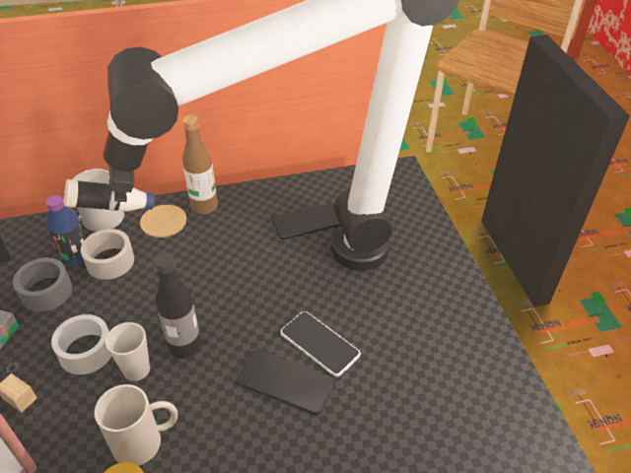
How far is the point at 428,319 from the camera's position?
3.966 feet

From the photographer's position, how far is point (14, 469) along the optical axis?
0.98m

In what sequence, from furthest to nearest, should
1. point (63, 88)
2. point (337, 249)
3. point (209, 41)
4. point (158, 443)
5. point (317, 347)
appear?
point (63, 88) > point (337, 249) > point (317, 347) > point (158, 443) > point (209, 41)

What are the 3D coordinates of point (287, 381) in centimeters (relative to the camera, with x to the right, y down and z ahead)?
(-4.9, 25.2, 110.3)

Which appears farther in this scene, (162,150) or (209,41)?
(162,150)

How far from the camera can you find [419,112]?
10.674 feet

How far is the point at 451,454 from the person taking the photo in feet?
3.35

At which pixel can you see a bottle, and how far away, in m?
(64, 231), 1.235 m

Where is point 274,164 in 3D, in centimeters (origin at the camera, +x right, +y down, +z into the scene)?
(-11.6, -20.5, 180.6)

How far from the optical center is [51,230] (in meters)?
1.23

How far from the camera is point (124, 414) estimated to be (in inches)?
40.36

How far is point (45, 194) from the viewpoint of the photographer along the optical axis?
169.1cm

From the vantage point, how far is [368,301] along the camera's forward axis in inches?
48.82

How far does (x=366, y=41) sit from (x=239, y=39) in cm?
78.8

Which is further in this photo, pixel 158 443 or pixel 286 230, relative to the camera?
pixel 286 230

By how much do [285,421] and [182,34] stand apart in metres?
0.92

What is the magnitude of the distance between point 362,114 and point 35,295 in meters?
0.97

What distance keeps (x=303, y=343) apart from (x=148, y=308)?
12.22 inches
